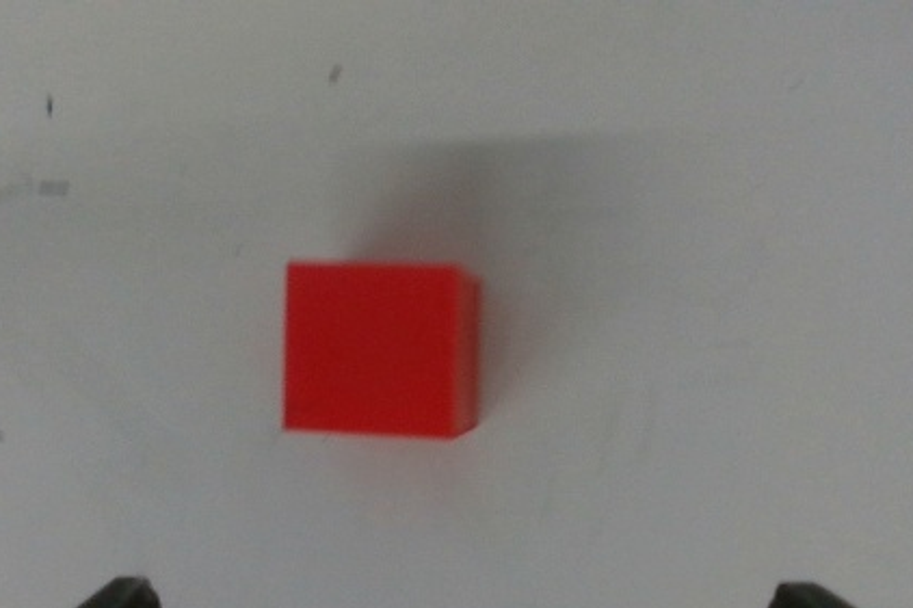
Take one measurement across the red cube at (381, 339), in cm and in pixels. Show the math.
True size ≈ 4.6 cm
Endpoints: (380, 433), (383, 262)
Size in pixels = √((383 - 380)² + (433 - 262)²) = 171 px
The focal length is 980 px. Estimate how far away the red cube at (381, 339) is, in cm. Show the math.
Distance = focal length · true size / size in pixels = 980 · 4.6 / 171 = 26.4 cm
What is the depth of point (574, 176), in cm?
30.9
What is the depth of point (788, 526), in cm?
29.8
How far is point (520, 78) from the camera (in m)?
0.313
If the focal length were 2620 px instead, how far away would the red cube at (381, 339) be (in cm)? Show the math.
Distance = focal length · true size / size in pixels = 2620 · 4.6 / 171 = 70.5 cm
